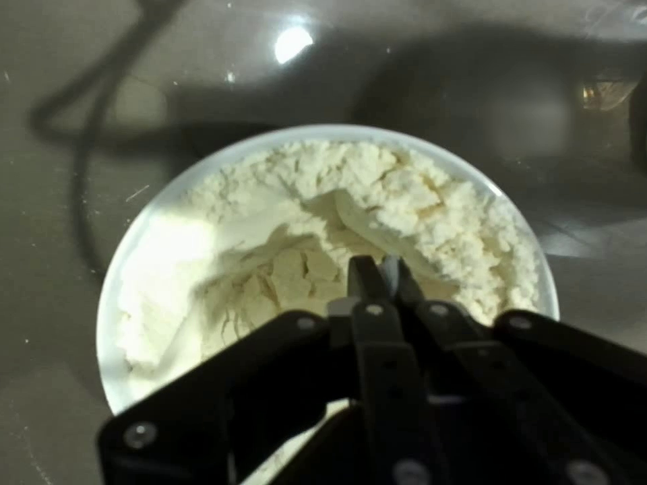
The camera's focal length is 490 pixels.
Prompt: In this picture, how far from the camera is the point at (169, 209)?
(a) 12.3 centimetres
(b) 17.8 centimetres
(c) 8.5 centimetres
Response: (b) 17.8 centimetres

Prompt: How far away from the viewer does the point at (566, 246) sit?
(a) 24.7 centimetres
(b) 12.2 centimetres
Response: (a) 24.7 centimetres

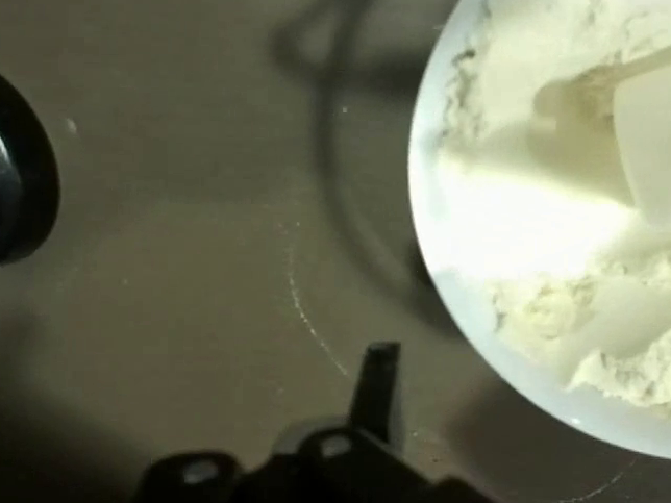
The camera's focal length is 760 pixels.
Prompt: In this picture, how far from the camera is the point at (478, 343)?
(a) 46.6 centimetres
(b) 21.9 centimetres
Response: (b) 21.9 centimetres

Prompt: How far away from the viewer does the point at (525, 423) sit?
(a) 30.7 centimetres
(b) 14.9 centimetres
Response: (a) 30.7 centimetres

